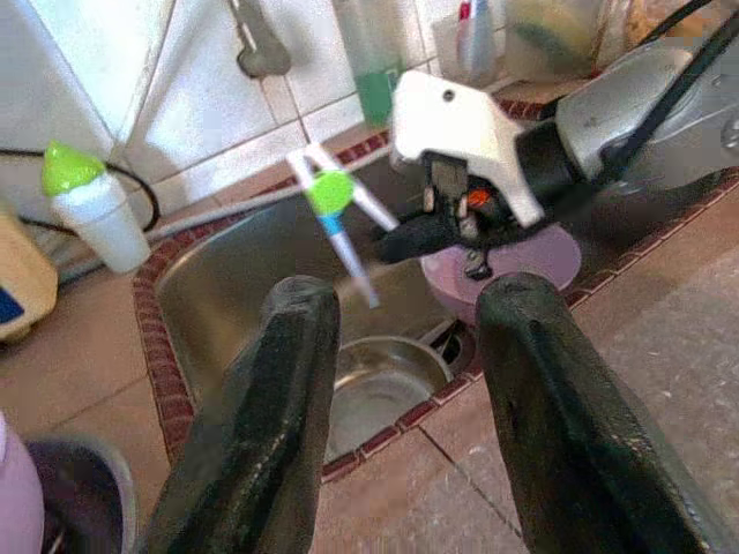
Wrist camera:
- distance the point at (438, 504) to the point at (434, 319) (cm): 30
- estimated depth of the point at (438, 504) (cm): 17
- real distance the point at (107, 518) to the point at (35, 214) (cm): 36
- the point at (99, 518) depth estimate (cm): 19
- depth to the point at (106, 391) (cm): 28
- depth reading for the point at (35, 214) (cm): 43
- the point at (141, 417)–the point at (99, 518) distance (cm): 7
